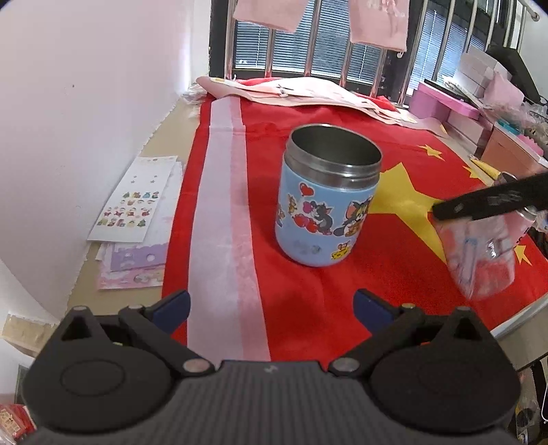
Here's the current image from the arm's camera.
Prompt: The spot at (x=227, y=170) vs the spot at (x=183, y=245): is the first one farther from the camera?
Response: yes

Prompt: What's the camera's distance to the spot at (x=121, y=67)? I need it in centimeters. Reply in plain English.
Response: 26.7 centimeters from the camera.

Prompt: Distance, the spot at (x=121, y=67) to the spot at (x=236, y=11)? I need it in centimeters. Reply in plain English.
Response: That's roughly 50.6 centimeters.

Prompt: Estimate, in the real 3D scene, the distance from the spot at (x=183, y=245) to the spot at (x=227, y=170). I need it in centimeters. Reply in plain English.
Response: Best guess: 15.0 centimeters.

